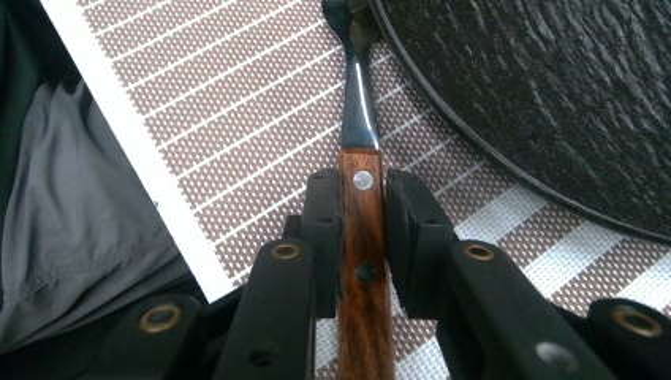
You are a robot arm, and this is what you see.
camera to the point at (x=624, y=22) distance pls
(Unit: cm) Answer in a sentence.
Relative to the camera, the point at (x=624, y=22) sits at a depth of 12.2 cm.

Give the pixel coordinates of the striped placemat.
(x=238, y=119)

I want to know how far the utensil at (x=358, y=143) is from the camera. (Unit: cm) Answer in a sentence.
The camera depth at the utensil at (x=358, y=143) is 9.7 cm.

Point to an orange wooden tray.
I can't tell, because I don't see any orange wooden tray.

